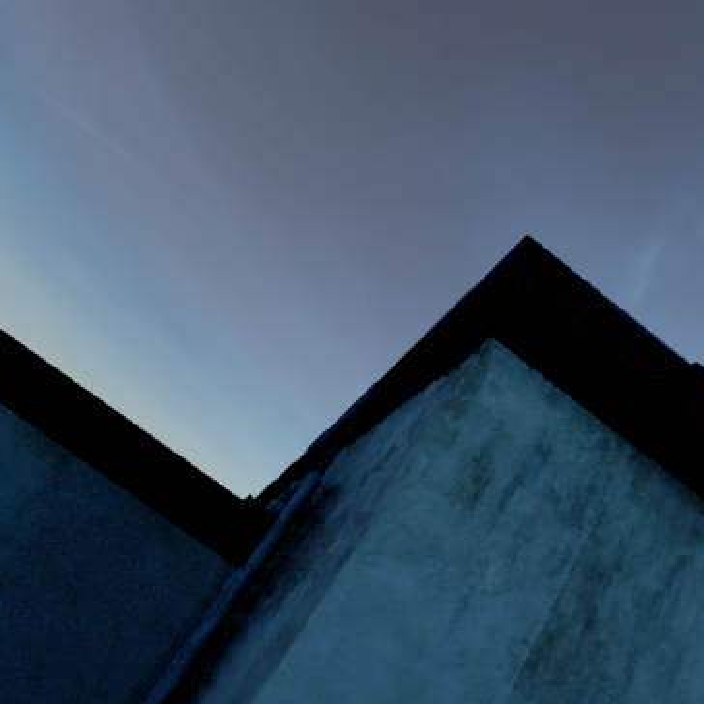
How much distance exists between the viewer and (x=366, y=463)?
213cm

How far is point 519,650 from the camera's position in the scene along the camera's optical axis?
141cm

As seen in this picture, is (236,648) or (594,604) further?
(236,648)

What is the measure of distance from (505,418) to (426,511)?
1.10ft

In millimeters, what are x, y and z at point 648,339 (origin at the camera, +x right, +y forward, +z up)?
(813, 1700, 21)

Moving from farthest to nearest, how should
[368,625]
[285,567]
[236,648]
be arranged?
[285,567]
[236,648]
[368,625]

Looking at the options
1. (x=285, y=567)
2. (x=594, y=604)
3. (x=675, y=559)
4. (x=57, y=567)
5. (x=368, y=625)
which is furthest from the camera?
(x=57, y=567)

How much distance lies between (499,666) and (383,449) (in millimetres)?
783

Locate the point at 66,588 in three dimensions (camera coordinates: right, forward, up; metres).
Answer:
(-1.24, 2.60, -1.05)

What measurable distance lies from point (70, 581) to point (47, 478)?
468 mm

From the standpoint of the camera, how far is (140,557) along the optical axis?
8.90 feet

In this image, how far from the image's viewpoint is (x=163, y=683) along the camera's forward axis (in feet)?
6.31

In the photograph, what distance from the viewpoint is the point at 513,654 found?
55.2 inches

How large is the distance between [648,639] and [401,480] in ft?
2.53

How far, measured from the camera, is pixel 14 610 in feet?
8.28

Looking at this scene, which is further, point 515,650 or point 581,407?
point 581,407

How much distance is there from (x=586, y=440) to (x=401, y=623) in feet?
2.33

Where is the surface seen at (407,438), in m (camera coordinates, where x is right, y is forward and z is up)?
(0.16, 1.77, -0.26)

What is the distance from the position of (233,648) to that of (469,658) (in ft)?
3.17

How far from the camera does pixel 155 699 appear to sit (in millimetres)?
1898

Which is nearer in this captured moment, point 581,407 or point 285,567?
point 581,407

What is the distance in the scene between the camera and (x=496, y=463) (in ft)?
5.11

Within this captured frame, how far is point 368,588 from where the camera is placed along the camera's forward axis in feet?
4.50
